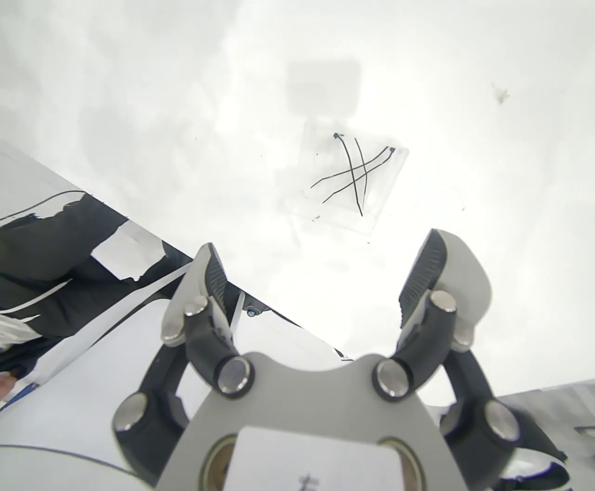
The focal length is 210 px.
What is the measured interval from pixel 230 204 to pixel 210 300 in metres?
0.21

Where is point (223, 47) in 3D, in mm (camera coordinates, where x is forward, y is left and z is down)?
(190, 84, -167)

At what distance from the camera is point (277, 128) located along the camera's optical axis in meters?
0.22

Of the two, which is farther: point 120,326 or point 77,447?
point 120,326

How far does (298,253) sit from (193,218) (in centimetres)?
16.1

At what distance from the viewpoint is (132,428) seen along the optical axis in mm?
56

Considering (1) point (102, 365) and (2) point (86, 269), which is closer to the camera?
(1) point (102, 365)

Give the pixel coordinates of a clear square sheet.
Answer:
(376, 192)

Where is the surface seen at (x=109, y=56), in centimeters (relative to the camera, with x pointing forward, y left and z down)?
(20.8, 20.8, -17.5)

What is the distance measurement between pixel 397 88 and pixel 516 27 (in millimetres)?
87

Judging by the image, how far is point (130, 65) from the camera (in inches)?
8.24

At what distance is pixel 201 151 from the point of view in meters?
0.24

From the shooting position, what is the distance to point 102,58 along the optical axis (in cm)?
21.0

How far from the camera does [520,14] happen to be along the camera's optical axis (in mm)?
149

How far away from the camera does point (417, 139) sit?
20.2cm

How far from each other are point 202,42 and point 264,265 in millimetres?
266

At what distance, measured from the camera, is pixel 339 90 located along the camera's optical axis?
0.631 ft

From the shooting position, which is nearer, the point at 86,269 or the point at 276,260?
the point at 276,260
